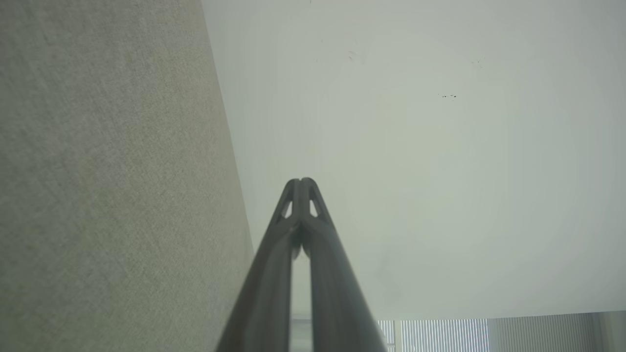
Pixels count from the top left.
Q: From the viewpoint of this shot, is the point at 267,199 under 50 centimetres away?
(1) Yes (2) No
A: 2
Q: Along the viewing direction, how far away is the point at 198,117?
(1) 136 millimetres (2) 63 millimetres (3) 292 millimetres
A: 3
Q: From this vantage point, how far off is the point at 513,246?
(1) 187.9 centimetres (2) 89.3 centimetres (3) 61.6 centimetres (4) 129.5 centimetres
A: 2
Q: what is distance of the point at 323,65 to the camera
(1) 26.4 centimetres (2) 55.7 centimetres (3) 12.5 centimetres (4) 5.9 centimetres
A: 2
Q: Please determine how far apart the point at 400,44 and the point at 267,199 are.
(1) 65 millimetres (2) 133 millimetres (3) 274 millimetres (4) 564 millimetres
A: 4
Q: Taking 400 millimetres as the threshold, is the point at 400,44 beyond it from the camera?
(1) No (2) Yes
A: 2
